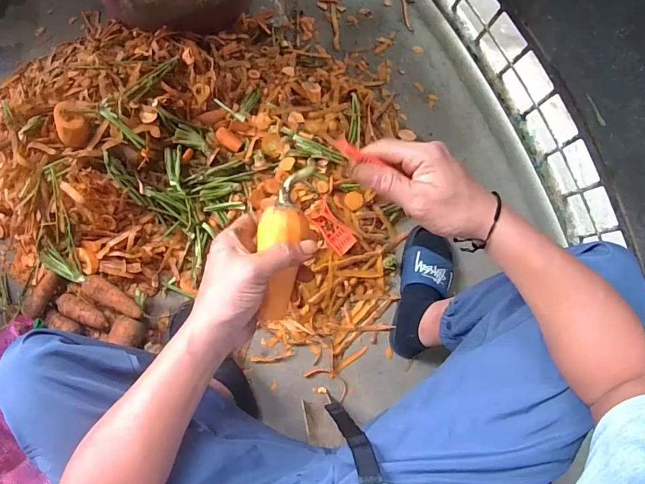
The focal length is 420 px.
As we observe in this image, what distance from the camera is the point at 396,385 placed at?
0.826 m

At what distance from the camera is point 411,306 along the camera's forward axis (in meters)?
0.770

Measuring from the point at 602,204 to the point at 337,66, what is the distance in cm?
77.1

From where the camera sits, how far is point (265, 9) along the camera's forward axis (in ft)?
2.765

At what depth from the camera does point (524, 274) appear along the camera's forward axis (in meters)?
0.352

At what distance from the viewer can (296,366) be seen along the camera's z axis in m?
0.804

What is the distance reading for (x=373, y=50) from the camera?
2.894 feet

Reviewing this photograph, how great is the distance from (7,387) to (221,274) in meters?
0.263

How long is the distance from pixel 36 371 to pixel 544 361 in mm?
525

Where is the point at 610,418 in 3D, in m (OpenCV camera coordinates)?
(0.241, 0.147, 0.263)

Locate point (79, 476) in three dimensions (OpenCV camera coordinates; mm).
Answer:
(-206, 210, 279)

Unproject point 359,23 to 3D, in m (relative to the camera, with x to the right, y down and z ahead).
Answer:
(0.096, -0.514, 0.893)

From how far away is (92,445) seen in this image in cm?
29.8

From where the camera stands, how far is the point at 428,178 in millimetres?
348

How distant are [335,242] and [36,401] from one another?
574mm

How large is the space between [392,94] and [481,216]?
0.619 meters

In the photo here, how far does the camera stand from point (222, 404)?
504mm
